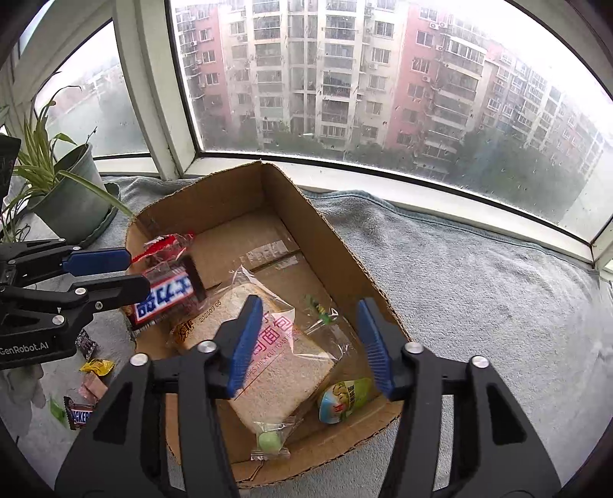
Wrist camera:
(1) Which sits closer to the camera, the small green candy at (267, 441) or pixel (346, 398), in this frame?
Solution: small green candy at (267, 441)
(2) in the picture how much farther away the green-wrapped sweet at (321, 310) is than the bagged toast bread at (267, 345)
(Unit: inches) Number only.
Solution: 2.3
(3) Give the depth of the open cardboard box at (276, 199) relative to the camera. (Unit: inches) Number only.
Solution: 10.3
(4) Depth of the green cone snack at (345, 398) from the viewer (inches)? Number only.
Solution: 5.3
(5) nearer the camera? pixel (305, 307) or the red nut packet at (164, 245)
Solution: red nut packet at (164, 245)
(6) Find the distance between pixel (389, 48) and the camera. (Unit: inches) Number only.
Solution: 6.7
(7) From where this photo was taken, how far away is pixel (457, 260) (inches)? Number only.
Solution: 9.5
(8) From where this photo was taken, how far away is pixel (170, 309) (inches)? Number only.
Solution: 5.8
